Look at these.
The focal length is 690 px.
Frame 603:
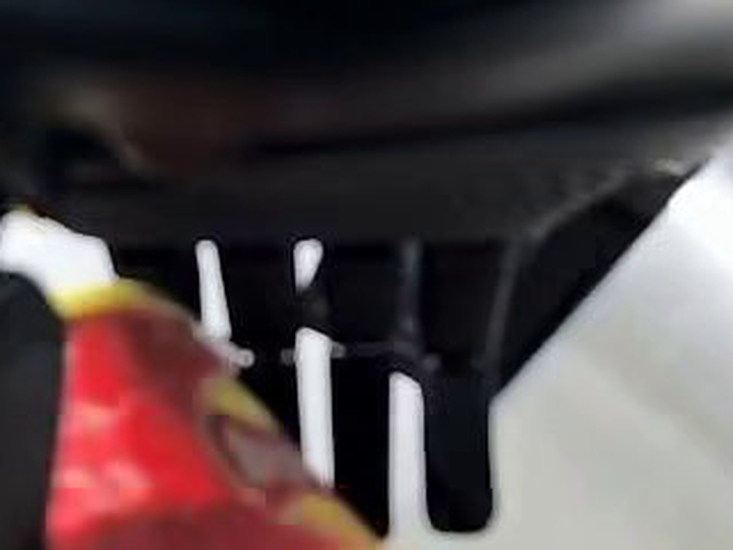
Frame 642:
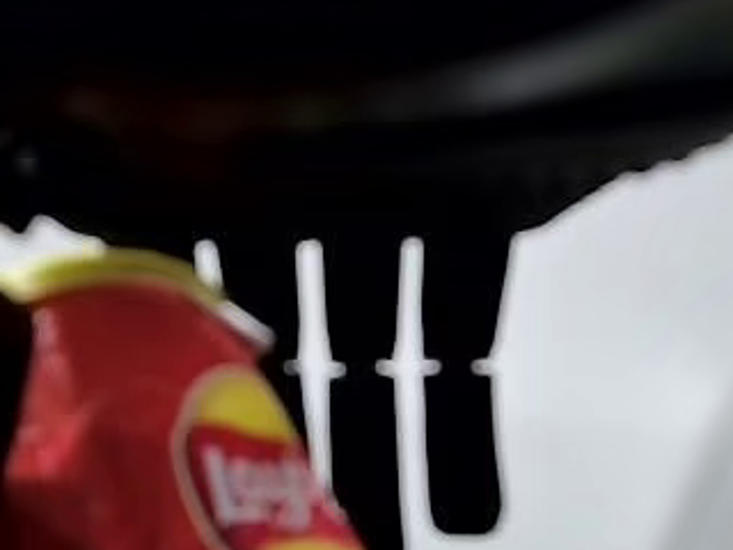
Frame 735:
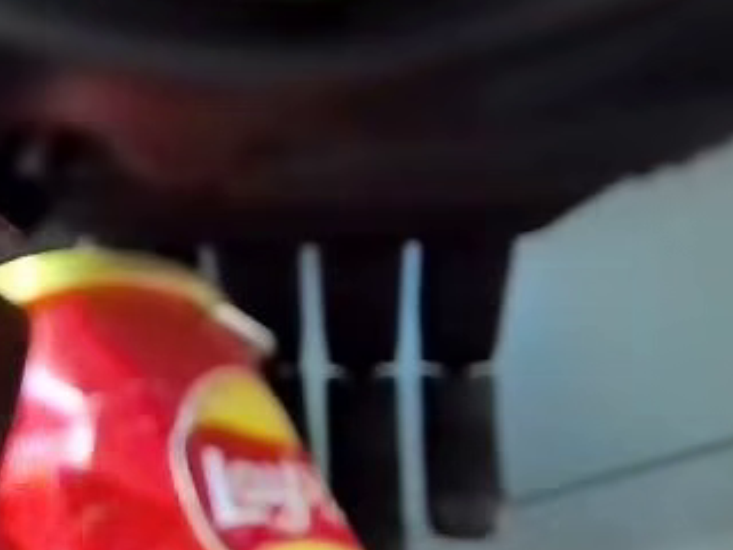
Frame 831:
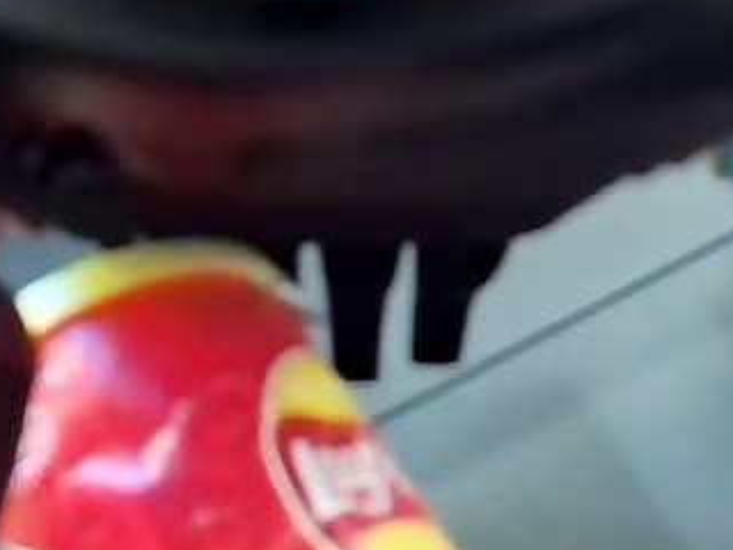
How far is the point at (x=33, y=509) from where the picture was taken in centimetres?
I'd say 10.6 centimeters.

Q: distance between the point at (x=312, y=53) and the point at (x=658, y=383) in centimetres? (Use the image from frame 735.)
They're about 29.3 centimeters apart.

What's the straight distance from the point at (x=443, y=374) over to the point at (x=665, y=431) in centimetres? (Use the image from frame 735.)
Straight line: 20.5 centimeters.

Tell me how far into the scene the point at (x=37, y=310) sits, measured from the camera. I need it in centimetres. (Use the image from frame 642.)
It's 9.1 centimeters away.

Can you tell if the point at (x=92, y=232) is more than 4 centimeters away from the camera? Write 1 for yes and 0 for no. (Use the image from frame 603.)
1

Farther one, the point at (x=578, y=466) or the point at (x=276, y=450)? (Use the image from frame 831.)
Probably the point at (x=578, y=466).

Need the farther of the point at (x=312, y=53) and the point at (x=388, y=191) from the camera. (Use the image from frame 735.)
My answer is the point at (x=388, y=191).

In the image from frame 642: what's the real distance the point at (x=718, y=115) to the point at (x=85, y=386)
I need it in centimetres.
Estimated: 7.2 centimeters.

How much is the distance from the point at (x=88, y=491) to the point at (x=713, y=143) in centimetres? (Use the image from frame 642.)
7.4 centimeters or so.

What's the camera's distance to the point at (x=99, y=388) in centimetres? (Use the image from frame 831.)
10.9 centimeters from the camera.

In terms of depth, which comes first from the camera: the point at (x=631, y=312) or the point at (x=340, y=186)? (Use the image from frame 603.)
The point at (x=340, y=186) is nearer.

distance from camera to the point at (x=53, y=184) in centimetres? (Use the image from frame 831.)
6.3 centimeters from the camera.

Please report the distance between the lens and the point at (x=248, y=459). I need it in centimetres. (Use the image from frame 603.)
Roughly 10.5 centimeters from the viewpoint.

